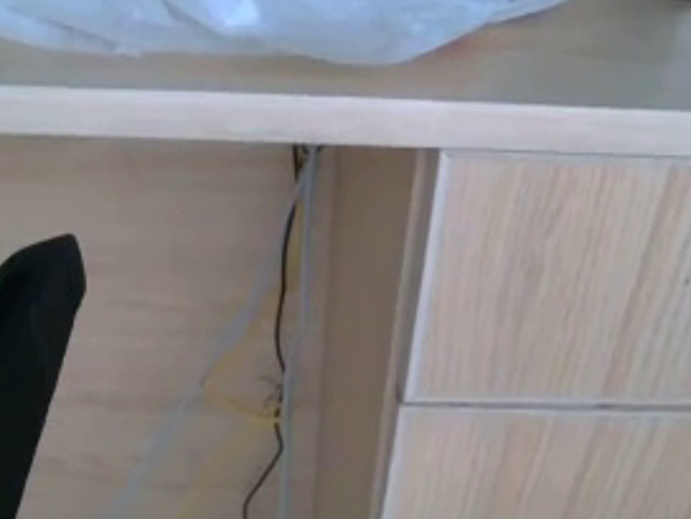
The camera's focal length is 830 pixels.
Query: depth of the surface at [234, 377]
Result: That's 97.8 cm.
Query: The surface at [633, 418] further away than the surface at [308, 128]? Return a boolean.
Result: True
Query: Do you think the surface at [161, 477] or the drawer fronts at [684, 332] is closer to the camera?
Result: The drawer fronts at [684, 332].
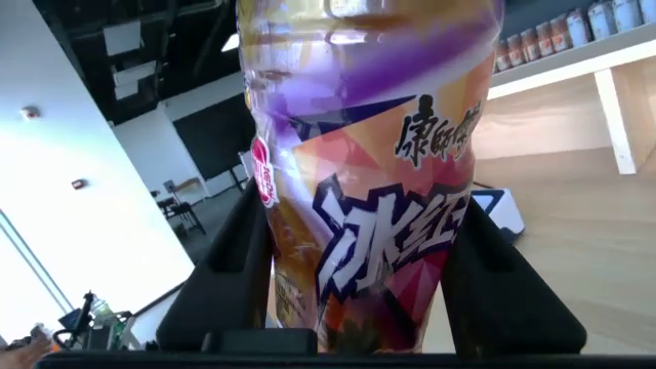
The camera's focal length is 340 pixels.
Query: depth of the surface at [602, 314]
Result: That's 29.8 cm.
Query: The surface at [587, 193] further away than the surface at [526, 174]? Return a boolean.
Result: False
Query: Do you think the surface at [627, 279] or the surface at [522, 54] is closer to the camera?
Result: The surface at [627, 279].
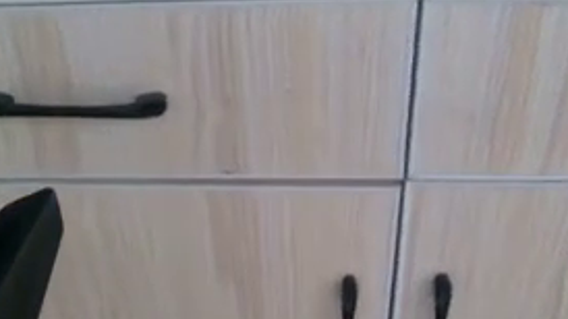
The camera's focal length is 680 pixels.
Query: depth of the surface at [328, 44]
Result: That's 39.9 cm.
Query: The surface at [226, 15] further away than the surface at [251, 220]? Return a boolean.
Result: False
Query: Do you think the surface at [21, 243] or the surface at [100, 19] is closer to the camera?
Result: The surface at [21, 243].
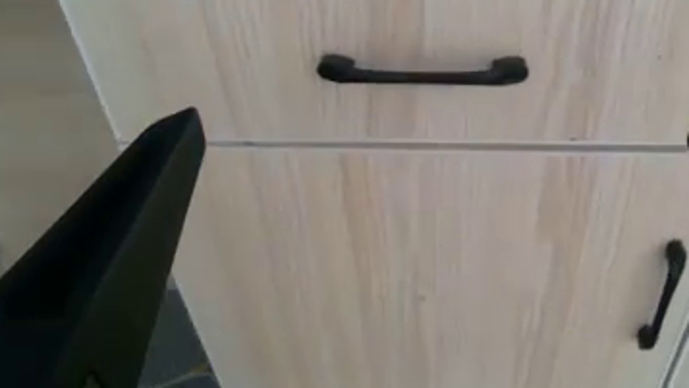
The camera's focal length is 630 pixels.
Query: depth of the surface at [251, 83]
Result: That's 39.1 cm.
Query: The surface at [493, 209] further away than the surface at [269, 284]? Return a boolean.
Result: False
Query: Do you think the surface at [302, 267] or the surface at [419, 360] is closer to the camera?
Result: The surface at [302, 267].
